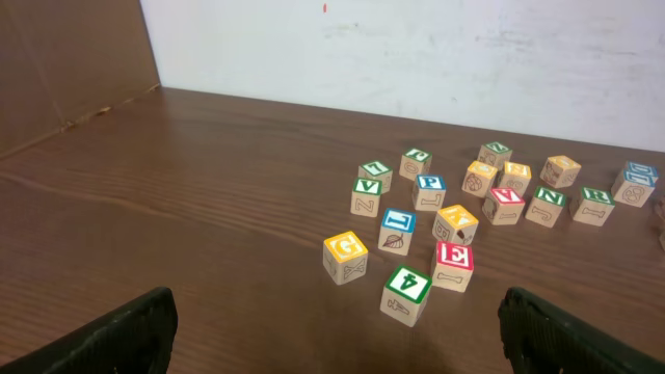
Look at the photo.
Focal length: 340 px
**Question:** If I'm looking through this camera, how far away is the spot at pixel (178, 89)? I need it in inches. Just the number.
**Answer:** 27.1

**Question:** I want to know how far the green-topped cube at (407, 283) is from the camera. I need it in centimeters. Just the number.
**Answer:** 26.7

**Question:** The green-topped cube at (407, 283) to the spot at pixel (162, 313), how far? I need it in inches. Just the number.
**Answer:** 8.3

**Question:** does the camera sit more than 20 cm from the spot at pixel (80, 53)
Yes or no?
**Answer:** Yes

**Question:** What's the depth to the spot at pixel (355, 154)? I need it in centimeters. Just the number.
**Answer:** 49.3

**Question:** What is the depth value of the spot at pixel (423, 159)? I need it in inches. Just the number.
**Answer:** 16.7

